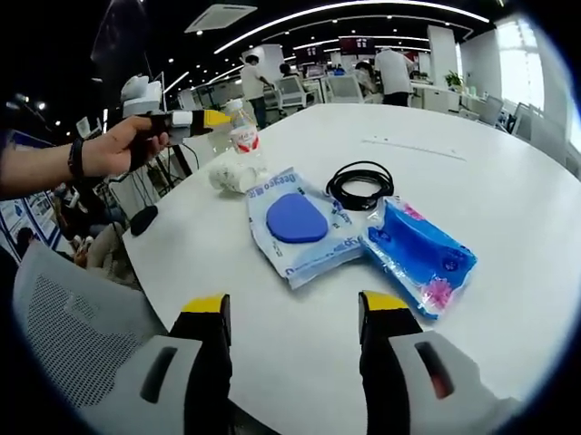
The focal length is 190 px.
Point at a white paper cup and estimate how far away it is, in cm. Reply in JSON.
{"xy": [234, 177], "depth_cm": 33.8}
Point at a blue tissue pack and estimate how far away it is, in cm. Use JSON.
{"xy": [430, 266], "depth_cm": 15.4}
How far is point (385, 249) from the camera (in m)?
0.186
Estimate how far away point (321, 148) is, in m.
0.469
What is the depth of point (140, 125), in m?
0.187
